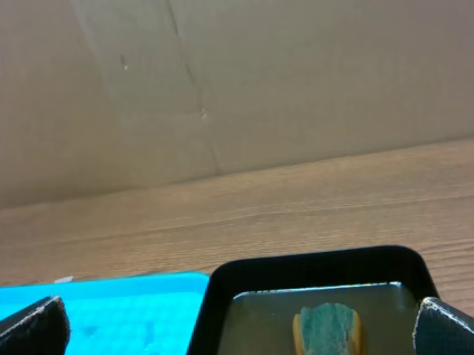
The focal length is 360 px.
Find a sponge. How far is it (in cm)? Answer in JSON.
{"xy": [332, 339], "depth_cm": 26.2}
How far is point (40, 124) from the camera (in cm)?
67.5
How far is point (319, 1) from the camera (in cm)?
50.6
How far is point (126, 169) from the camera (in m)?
0.69
